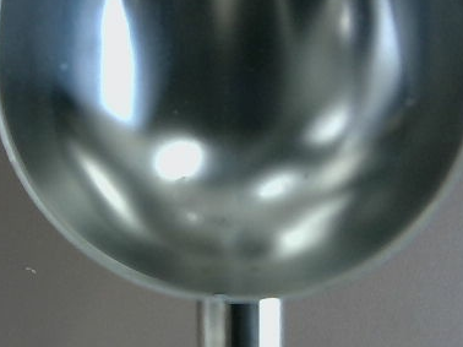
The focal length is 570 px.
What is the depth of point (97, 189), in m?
0.12
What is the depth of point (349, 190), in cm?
12.3
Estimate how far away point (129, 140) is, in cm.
12.2
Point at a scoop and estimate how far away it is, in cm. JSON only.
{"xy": [238, 91], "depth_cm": 12.0}
